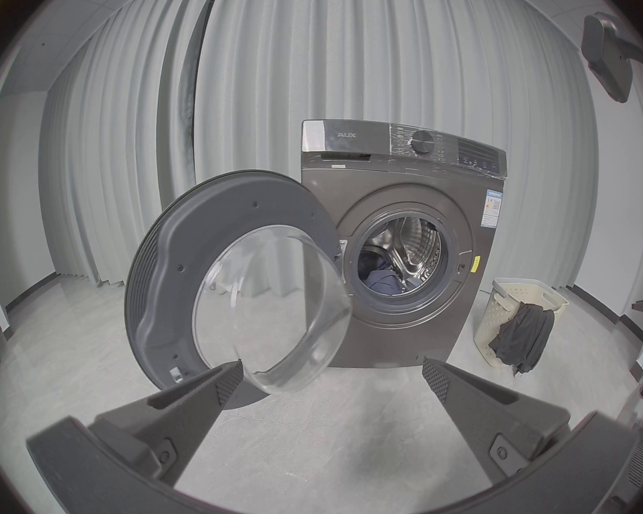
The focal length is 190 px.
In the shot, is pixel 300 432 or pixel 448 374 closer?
pixel 448 374

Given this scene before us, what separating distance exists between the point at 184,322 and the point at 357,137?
0.49m

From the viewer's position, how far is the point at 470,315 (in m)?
0.95

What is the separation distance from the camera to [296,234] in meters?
0.34

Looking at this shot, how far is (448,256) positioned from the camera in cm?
50.1

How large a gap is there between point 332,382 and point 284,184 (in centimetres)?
69.3

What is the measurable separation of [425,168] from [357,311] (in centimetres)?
46.1

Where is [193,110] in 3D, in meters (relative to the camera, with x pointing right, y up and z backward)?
(-0.724, 0.830, -0.803)

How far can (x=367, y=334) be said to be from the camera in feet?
2.01

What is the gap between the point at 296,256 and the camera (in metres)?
0.34

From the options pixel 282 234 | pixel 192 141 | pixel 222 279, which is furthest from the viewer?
pixel 192 141

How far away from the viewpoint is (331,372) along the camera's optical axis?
2.226ft

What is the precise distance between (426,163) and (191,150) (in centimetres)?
118.3

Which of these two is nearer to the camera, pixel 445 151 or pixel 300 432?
pixel 445 151

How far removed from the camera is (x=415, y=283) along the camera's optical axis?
75.3 cm

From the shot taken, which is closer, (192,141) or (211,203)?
(211,203)

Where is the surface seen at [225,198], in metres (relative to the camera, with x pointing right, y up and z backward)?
(-0.121, 0.074, -0.223)

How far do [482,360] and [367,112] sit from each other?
54.15 inches

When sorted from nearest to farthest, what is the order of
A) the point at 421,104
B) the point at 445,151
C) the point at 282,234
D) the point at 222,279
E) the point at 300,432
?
the point at 222,279 → the point at 282,234 → the point at 445,151 → the point at 300,432 → the point at 421,104

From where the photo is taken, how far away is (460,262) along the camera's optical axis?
1.660 ft

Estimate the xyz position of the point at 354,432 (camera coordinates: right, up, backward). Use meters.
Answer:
(0.100, -0.548, -0.450)

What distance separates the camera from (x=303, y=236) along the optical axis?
1.172 feet

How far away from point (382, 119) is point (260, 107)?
63.0 centimetres
